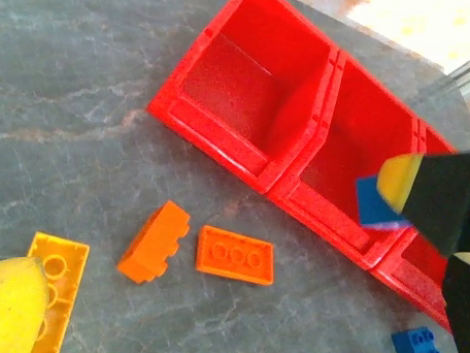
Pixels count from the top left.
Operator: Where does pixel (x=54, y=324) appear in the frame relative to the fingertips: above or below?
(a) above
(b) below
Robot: b
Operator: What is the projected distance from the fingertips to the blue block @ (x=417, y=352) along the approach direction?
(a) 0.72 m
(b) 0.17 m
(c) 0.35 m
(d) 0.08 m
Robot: b
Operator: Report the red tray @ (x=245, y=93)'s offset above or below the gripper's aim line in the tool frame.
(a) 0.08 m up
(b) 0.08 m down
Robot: b
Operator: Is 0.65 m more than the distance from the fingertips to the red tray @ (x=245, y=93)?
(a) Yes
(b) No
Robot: a
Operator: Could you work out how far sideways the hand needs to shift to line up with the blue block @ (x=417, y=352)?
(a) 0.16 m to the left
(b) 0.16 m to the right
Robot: b
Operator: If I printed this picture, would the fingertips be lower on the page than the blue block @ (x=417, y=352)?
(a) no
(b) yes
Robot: a
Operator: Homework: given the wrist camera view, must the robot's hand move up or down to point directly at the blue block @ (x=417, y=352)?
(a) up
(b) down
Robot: b
